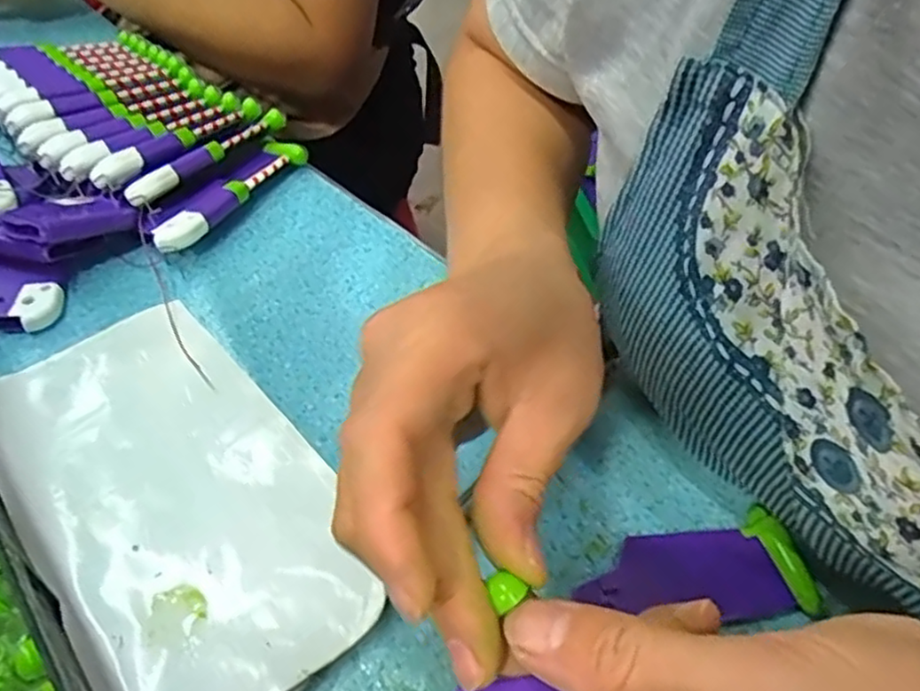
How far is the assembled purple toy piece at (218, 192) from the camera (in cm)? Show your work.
Endpoints: (152, 243), (305, 148)
Actual size ≈ 10.7 cm
Size in the image = √((305 - 152)² + (243 - 148)²) = 180 px
Focal length ≈ 700 px
Distance = focal length · actual size / size in the image = 700 · 10.7 / 180 = 41.6 cm
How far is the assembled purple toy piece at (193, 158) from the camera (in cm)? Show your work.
Endpoints: (127, 199), (283, 117)
Actual size ≈ 10.4 cm
Size in the image = √((283 - 127)² + (199 - 117)²) = 176 px
Distance = focal length · actual size / size in the image = 700 · 10.4 / 176 = 41.4 cm
